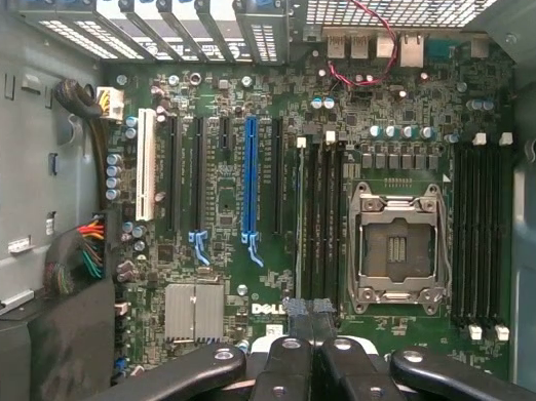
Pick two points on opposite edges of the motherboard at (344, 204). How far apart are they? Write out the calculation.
Actual size ~ 31.6 cm
Edge pixels: (112, 202), (509, 207)
Size in the image = sqrt((509 - 112)**2 + (207 - 202)**2) = 397 px
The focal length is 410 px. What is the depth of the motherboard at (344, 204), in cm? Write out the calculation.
Distance = focal length * actual size / size in the image = 410 * 31.6 / 397 = 32.6 cm
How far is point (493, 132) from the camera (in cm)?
31.7
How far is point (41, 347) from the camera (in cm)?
21.2
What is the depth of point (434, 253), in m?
0.314
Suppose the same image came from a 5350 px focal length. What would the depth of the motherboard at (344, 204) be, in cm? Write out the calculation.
Distance = focal length * actual size / size in the image = 5350 * 31.6 / 397 = 425.8 cm
